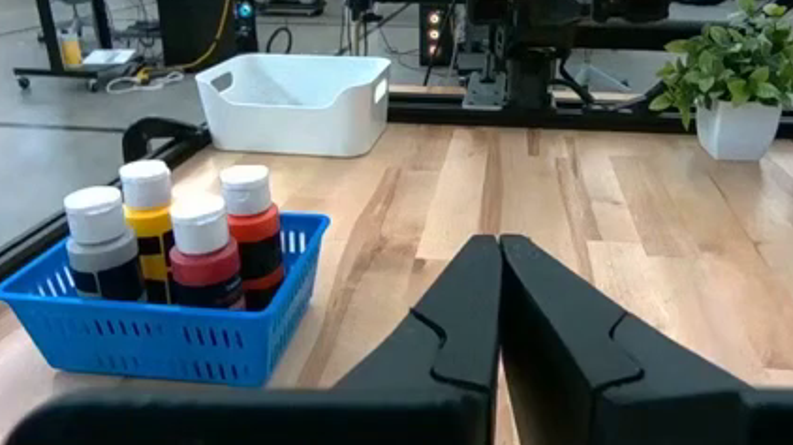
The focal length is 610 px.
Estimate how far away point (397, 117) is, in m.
0.768
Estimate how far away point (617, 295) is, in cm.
41.7
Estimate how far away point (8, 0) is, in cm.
543.2
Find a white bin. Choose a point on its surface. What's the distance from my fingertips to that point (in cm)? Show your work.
Where the fingertips would meet: pixel (499, 259), depth ≈ 11.0 cm
White bin: pixel (310, 126), depth ≈ 64.3 cm
Forward = object depth − fingertip depth = 64.3 − 11.0 = 53.3 cm
Right of the fingertips ≈ -15.0 cm
Down from the fingertips ≈ -4.6 cm
Distance = √(forward² + right² + down²) = √(53.3² + (-15.0)² + (-4.6)²) = 55.6 cm
